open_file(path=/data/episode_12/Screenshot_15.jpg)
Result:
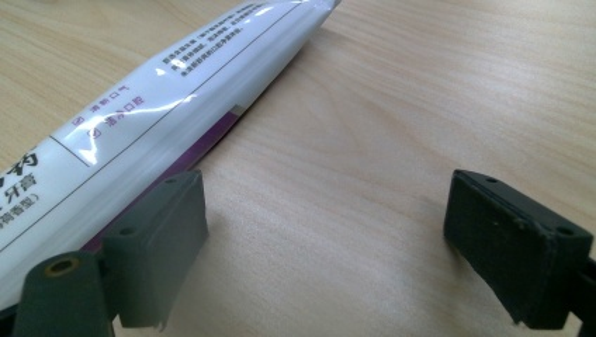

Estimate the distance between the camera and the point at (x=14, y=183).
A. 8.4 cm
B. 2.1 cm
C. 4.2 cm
A
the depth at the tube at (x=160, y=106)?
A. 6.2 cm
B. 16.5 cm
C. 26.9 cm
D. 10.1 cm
D
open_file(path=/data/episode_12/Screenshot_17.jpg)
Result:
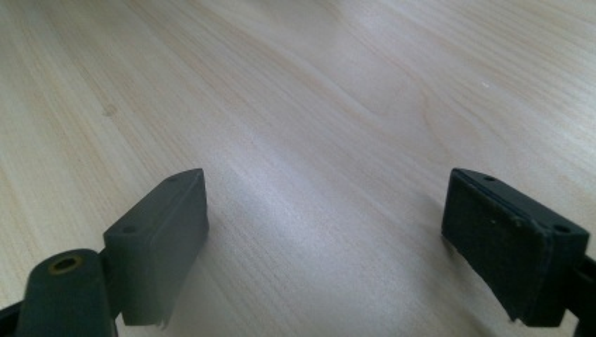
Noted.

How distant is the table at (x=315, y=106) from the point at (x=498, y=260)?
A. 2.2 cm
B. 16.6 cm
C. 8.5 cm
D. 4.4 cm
C
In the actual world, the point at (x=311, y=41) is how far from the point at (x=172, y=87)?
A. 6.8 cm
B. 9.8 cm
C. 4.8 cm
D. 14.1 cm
A
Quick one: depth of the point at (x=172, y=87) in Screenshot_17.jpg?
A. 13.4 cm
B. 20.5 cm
A
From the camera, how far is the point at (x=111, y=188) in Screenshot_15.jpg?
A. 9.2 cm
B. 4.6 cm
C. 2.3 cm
A
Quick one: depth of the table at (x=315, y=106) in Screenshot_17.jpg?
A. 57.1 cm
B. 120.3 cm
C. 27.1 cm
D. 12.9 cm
D
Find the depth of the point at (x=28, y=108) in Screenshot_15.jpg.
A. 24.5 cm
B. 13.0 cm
B
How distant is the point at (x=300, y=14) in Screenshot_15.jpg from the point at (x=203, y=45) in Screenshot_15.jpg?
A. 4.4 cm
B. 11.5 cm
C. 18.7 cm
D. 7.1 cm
A
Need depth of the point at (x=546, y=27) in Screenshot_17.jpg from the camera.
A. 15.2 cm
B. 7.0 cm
A
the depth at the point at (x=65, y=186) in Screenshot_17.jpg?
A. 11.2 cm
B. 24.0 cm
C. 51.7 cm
A
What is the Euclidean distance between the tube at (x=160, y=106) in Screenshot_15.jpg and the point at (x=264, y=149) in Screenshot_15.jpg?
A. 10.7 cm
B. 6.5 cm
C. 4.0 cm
C
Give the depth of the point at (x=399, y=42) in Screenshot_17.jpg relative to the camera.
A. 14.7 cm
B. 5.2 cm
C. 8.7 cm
A
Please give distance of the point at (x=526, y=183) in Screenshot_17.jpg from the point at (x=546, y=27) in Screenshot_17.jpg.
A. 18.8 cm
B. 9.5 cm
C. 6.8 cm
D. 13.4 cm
B
